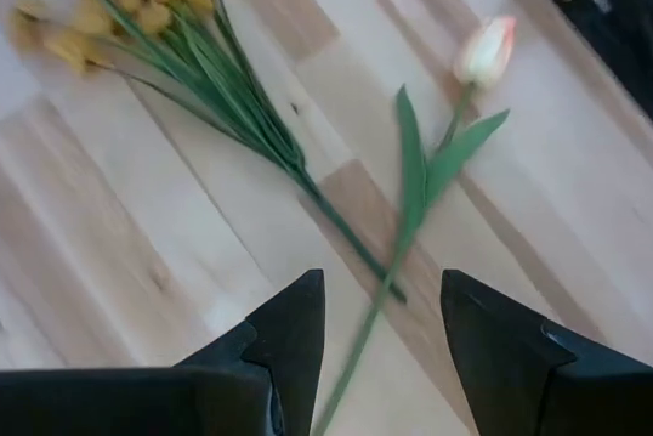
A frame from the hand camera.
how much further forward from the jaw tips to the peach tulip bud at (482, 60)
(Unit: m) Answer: The peach tulip bud at (482, 60) is 0.164 m ahead.
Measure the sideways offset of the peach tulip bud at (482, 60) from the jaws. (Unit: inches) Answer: Roughly 2.8 in right for the peach tulip bud at (482, 60).
